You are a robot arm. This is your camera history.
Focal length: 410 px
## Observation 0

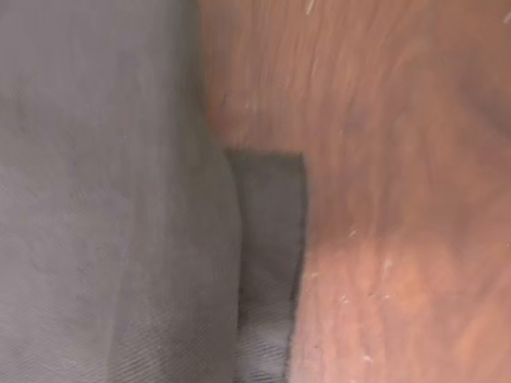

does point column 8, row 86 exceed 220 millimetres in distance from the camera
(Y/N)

N

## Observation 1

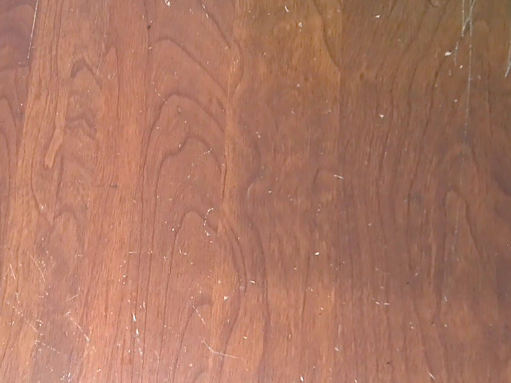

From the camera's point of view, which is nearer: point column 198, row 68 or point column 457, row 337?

point column 457, row 337

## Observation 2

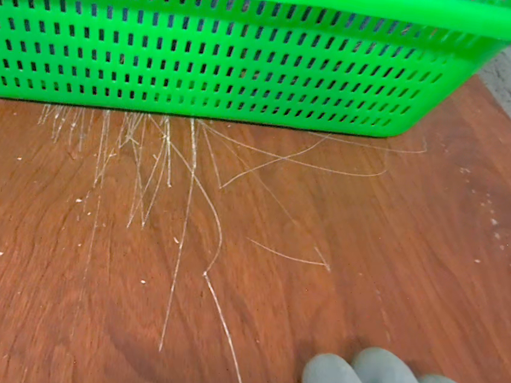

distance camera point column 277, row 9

206 millimetres

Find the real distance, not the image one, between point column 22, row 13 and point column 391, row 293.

219 millimetres

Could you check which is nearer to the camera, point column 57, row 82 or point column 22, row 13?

point column 22, row 13

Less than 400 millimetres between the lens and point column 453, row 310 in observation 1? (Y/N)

Y

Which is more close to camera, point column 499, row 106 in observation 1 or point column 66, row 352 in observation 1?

point column 66, row 352 in observation 1

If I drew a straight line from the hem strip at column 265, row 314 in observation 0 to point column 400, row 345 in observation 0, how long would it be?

51 millimetres

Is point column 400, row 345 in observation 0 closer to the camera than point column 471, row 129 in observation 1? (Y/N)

Y

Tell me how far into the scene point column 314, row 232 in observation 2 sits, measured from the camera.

228 millimetres

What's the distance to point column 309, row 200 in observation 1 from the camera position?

245 millimetres

